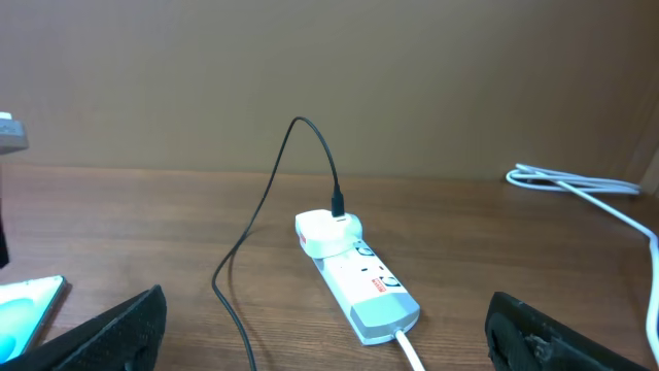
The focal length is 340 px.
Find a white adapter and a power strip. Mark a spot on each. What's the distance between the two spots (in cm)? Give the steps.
White adapter: at (327, 232), depth ≈ 36.9 cm
Power strip: at (360, 283), depth ≈ 33.7 cm
Offset across the image ≈ 5.8 cm
Depth offset = 36.9 - 33.7 = 3.2 cm
Distance = √(offset across the image² + depth offset²) = √(5.8² + 3.2²) = 6.6 cm
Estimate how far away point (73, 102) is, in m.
0.612
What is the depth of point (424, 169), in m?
0.634
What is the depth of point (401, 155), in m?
0.624
